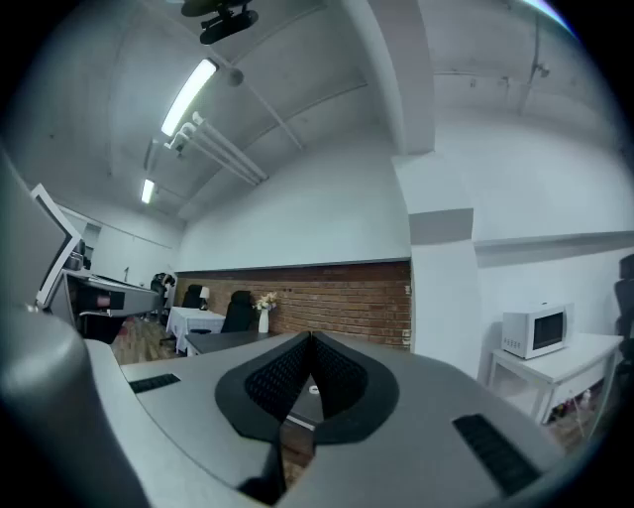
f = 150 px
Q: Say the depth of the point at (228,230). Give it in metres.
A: 2.177 metres
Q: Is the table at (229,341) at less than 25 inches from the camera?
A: no
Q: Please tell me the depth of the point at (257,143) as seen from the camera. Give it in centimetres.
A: 177.0 centimetres
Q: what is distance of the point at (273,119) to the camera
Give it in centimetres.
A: 145.4 centimetres
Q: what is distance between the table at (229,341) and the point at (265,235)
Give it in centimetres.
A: 113.6 centimetres
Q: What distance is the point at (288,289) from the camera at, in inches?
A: 57.9 inches
